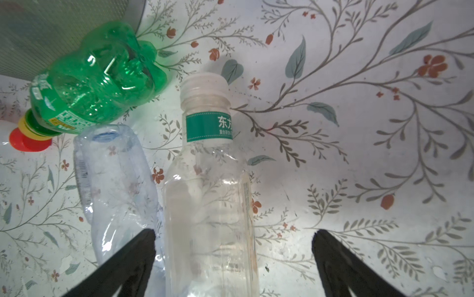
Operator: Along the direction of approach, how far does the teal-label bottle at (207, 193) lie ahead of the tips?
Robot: 0.021 metres
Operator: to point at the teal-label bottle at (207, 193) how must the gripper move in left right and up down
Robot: 0.019 metres left; 0.014 metres up
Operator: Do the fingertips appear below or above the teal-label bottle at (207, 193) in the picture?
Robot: below
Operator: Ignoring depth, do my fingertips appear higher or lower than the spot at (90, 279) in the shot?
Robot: higher
